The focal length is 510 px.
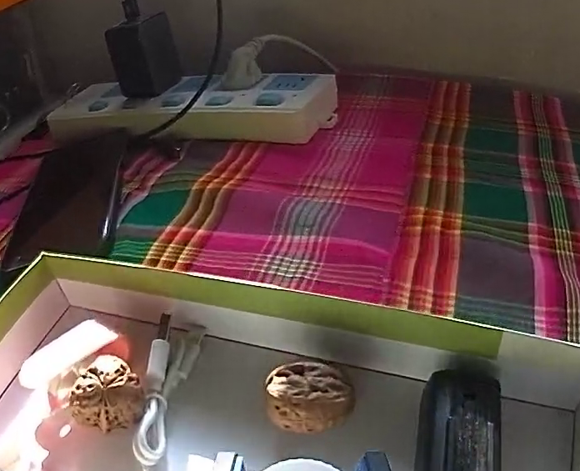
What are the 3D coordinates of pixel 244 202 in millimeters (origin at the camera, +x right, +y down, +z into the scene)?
(-26, -19, 294)

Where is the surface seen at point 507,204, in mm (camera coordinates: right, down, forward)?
(122, -21, 273)

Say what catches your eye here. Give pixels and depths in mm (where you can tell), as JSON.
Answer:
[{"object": "white cable", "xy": [157, 402]}, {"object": "power strip", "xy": [205, 111], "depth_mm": 366}]

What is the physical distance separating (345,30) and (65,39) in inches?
12.68

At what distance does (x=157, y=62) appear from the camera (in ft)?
1.310

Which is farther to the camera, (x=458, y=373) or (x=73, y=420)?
(x=73, y=420)

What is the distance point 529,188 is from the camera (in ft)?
0.929

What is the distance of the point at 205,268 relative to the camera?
254 millimetres

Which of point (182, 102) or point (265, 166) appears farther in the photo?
point (182, 102)

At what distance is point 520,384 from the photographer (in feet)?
0.535

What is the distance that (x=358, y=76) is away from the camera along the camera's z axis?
44.7cm

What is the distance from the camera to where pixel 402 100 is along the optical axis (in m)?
0.397

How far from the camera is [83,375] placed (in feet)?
0.559

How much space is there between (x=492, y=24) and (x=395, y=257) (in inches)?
10.73

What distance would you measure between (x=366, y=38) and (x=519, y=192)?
0.760ft

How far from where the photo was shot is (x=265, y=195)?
295 mm

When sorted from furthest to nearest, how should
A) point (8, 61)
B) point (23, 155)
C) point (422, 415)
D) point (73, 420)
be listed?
point (8, 61) > point (23, 155) > point (73, 420) > point (422, 415)

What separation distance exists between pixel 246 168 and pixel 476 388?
0.718ft
